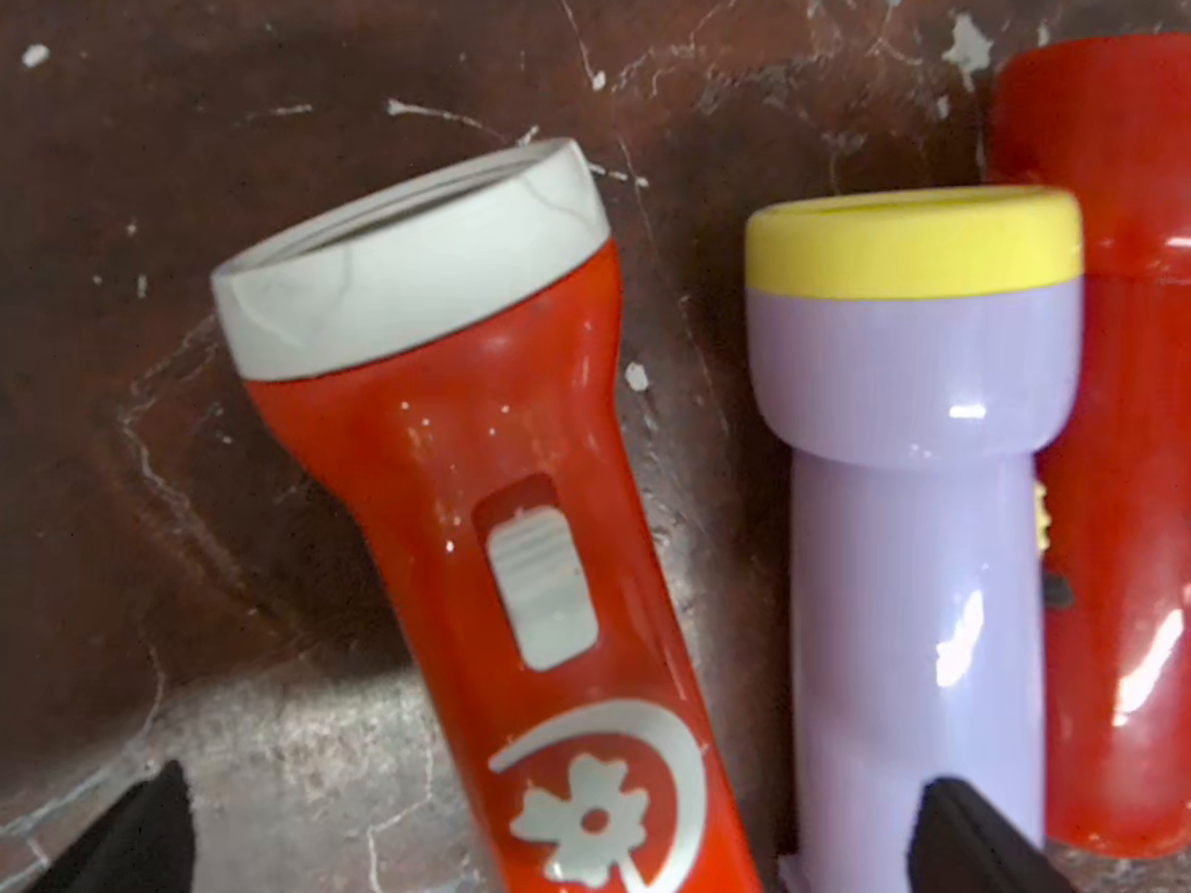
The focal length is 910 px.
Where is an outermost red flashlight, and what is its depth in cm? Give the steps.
Pixel: (1186, 129)
Edges: (1109, 854), (1167, 36)
Span in pixels = sqrt((1167 - 1109)**2 + (854 - 36)**2) = 820 px
Real span ~ 11.9 cm
Distance = focal length * real span / span in pixels = 910 * 11.9 / 820 = 13.2 cm
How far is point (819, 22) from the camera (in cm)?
15.5
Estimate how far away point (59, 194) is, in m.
0.124
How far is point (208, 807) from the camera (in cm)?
13.5
